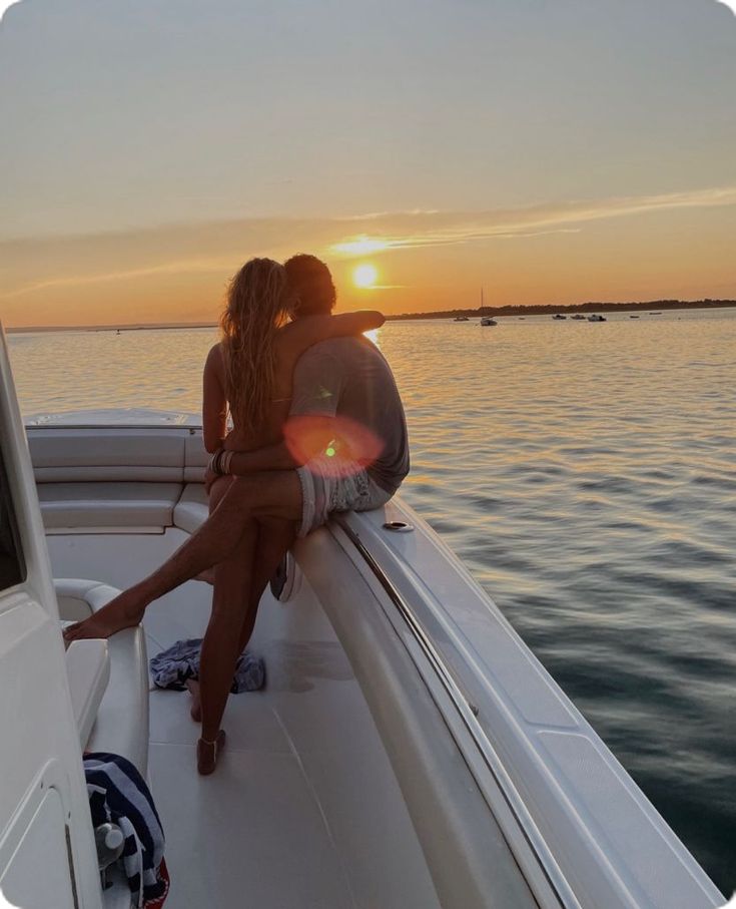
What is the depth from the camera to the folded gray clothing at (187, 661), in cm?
256.4
